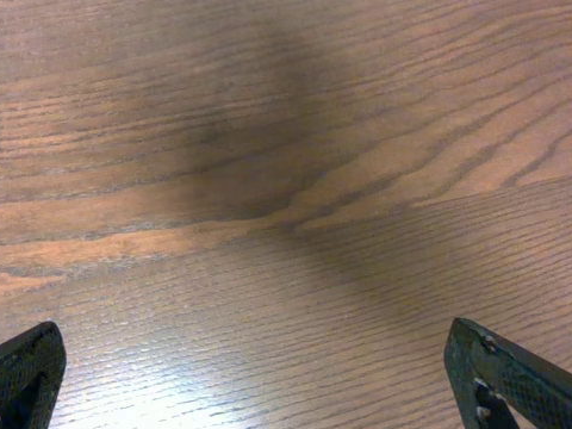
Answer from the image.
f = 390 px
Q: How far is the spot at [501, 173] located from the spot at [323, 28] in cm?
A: Approx. 15.4 cm
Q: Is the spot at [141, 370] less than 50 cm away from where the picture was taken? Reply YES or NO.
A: YES
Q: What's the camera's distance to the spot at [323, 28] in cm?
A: Approx. 26.6 cm
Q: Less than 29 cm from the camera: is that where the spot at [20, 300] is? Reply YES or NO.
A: YES
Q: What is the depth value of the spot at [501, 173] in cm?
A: Approx. 27.1 cm
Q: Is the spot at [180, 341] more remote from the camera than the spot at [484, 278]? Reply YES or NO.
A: NO
